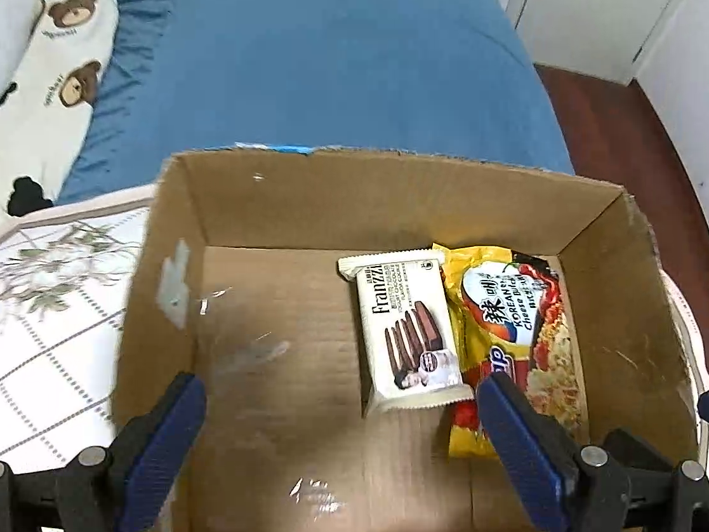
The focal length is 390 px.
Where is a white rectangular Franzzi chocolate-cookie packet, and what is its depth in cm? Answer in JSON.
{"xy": [402, 298], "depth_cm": 26.8}
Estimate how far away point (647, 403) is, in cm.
21.0
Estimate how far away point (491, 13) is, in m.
0.960
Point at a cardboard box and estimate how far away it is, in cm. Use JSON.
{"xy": [317, 519], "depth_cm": 22.1}
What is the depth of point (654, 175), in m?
1.310
